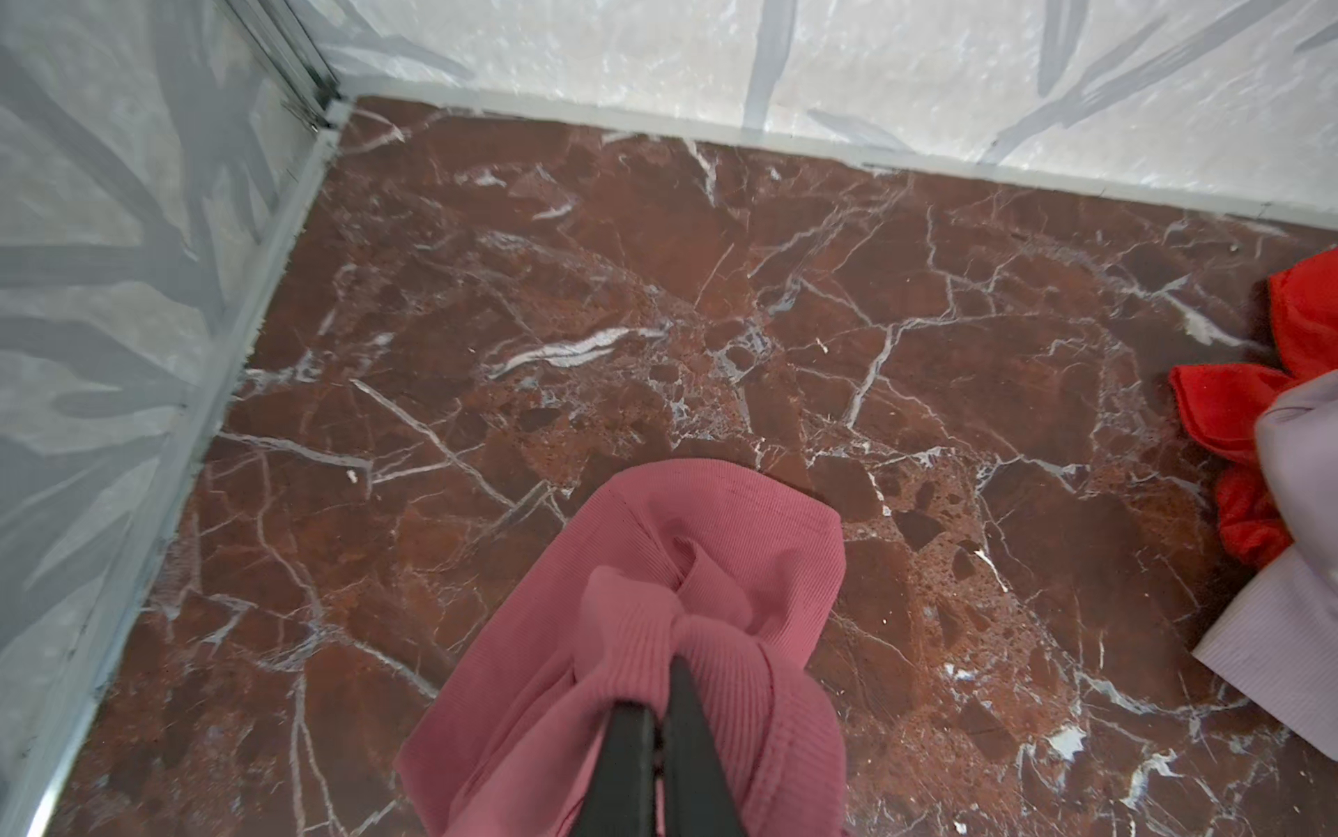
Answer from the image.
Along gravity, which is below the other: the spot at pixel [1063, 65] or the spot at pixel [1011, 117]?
spot at pixel [1011, 117]

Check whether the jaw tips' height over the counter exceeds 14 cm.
yes

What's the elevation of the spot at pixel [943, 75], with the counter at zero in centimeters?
4.3

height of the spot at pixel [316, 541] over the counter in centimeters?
0.0

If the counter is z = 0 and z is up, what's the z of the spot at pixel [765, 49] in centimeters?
4.4

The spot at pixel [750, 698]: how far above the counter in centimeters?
20.8

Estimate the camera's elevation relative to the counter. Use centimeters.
30.2

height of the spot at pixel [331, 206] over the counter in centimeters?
0.0

